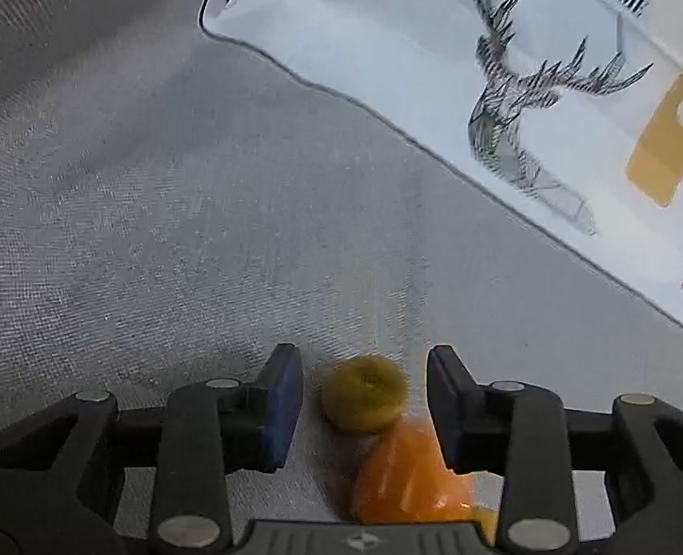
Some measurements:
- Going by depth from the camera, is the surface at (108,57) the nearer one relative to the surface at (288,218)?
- Yes
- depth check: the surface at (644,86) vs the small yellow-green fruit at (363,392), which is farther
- The surface at (644,86)
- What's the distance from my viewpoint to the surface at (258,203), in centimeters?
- 23.5 cm
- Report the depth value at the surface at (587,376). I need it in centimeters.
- 29.2 cm
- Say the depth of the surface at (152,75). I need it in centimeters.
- 24.0 cm
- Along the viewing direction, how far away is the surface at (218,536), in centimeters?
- 6.4 cm
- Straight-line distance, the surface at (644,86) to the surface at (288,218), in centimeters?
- 35.4 cm
